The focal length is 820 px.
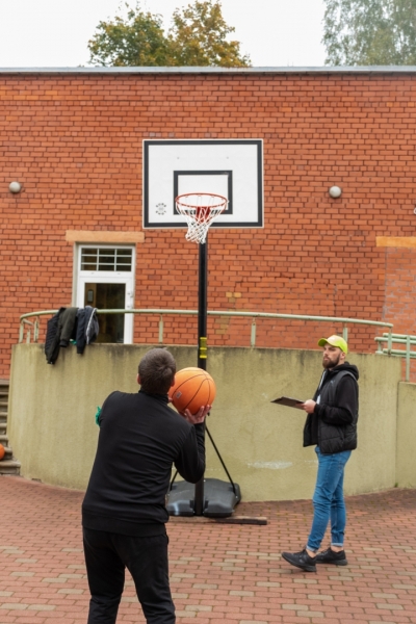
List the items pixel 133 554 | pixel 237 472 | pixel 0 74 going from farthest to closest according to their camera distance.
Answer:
1. pixel 0 74
2. pixel 237 472
3. pixel 133 554

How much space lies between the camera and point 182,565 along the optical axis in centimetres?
725

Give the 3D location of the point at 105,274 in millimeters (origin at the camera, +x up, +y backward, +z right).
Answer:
(694, -14969, -1872)

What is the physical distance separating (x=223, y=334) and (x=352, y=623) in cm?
625

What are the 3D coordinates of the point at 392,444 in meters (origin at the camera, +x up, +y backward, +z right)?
(-1.82, -11.23, 2.53)

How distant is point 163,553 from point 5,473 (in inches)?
338

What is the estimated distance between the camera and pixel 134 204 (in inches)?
582

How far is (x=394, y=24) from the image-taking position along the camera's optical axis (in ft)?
118

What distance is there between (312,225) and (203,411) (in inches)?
414

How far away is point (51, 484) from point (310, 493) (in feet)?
11.8

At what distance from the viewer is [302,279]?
1441 cm

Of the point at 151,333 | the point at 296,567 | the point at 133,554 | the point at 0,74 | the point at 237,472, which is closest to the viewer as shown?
the point at 133,554

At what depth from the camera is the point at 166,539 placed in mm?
4098

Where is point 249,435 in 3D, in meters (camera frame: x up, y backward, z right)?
(-1.61, -10.72, 0.54)

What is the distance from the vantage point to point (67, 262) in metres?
14.8

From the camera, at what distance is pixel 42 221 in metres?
14.9

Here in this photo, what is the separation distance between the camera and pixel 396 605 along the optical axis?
6121 millimetres

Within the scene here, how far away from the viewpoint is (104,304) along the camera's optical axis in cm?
1501

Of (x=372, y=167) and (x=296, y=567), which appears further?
(x=372, y=167)

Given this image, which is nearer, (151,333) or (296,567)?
(296,567)

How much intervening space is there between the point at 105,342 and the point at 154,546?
26.0 feet

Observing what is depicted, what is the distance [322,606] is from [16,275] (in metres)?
10.3
